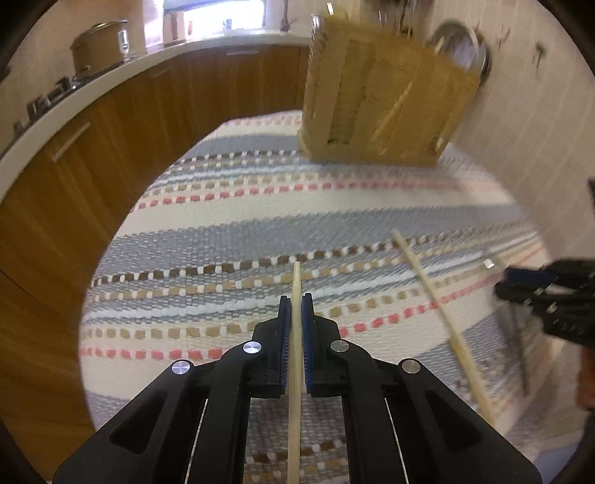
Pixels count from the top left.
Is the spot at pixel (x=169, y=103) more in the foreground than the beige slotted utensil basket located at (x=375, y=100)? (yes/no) No
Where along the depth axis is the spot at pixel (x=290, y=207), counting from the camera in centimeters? Roughly 18.4 cm.
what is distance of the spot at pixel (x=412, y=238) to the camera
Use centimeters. Maybe 18.2 cm.
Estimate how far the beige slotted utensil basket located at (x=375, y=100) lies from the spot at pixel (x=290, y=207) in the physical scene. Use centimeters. Straight line: 12.7 cm.
